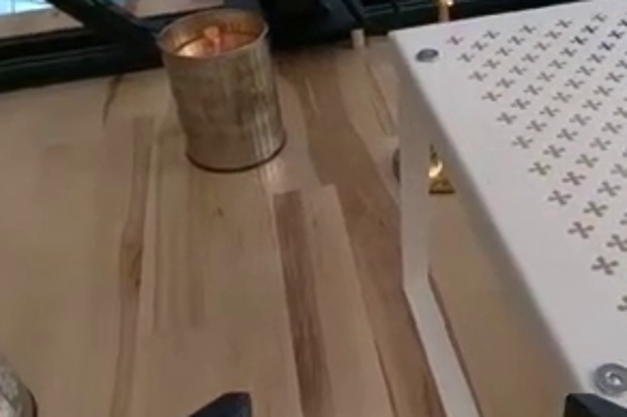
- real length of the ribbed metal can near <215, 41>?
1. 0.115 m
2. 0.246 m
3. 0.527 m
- 1
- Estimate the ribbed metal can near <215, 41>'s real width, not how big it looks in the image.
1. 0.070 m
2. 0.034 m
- 1
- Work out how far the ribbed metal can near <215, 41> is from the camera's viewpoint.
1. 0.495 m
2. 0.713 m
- 1
